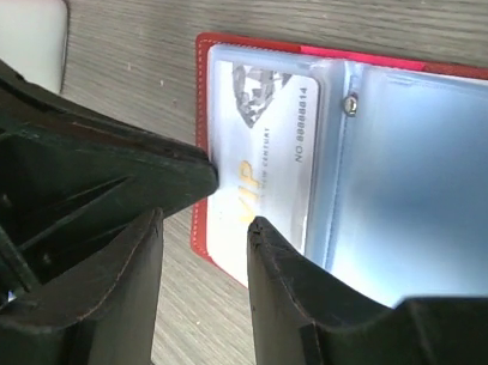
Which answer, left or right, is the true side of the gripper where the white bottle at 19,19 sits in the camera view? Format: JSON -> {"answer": "left"}
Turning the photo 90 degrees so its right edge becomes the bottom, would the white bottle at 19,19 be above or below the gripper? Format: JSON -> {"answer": "above"}
